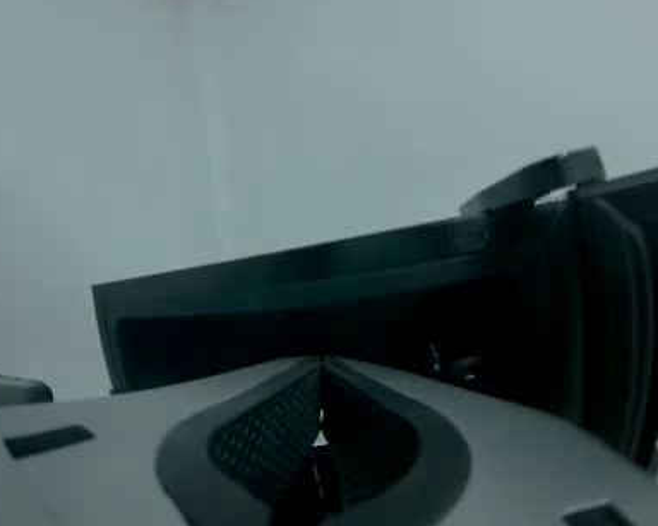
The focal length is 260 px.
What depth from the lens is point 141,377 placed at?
0.689 feet

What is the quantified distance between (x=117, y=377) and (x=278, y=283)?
21.0cm

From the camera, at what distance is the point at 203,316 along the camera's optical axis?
0.161 meters

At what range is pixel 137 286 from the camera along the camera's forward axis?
178 mm

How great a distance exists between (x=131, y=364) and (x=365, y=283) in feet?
0.766

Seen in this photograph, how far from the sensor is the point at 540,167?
0.074m

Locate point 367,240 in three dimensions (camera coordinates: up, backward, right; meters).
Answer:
(0.011, -0.129, 0.019)

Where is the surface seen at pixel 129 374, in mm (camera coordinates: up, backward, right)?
(-109, -201, -186)

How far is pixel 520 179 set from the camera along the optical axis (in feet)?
0.276

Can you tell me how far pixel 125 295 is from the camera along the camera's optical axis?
18.5cm

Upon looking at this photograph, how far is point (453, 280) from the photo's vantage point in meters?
0.120

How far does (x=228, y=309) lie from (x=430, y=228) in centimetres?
12.5

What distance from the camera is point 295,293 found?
0.141 meters

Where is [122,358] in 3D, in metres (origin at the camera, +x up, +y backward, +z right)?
(-0.093, -0.199, -0.190)

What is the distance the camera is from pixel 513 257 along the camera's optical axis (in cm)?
11.1

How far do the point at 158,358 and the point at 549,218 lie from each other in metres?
0.310

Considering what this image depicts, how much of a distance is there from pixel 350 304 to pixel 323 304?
0.57 inches
